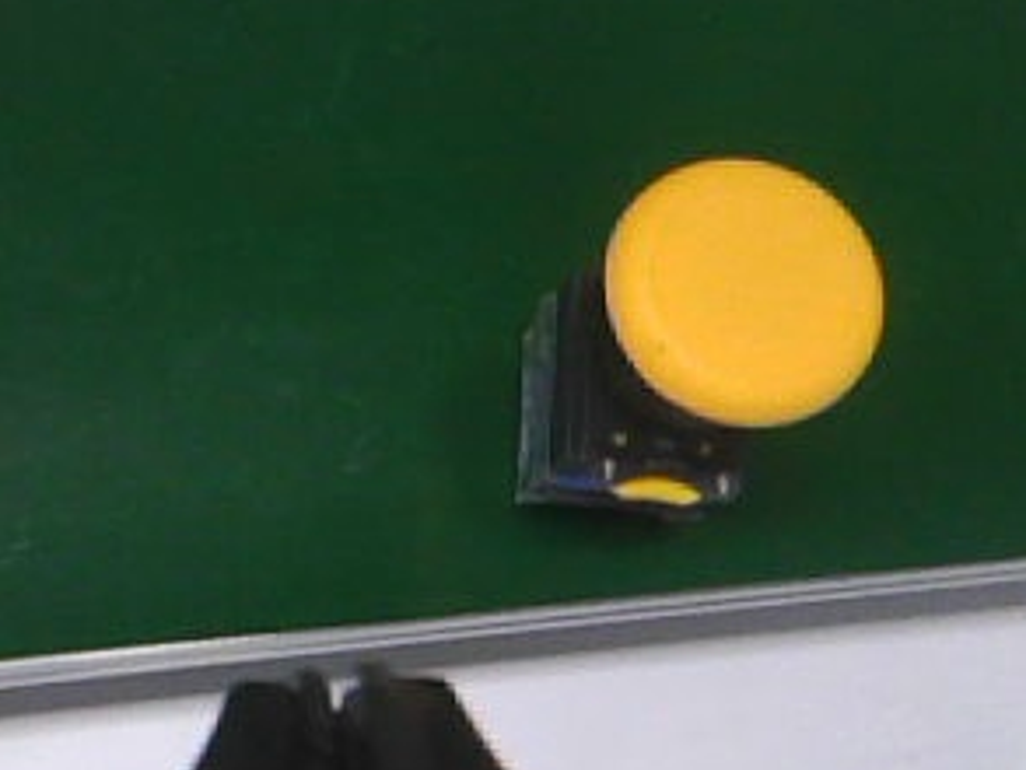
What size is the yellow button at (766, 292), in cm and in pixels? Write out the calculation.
True span ≈ 3.8 cm
Opposite edges: (607, 292), (880, 292)
Apparent span = 880 − 607 = 273 px
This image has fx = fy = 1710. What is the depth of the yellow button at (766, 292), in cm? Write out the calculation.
Depth = focal length × true span ÷ apparent span = 1710 × 3.8 ÷ 273 = 23.8 cm
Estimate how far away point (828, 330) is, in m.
0.237
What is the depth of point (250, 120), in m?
0.308
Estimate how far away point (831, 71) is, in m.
0.328
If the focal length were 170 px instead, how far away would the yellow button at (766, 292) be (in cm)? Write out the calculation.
Depth = focal length × true span ÷ apparent span = 170 × 3.8 ÷ 273 = 2.4 cm
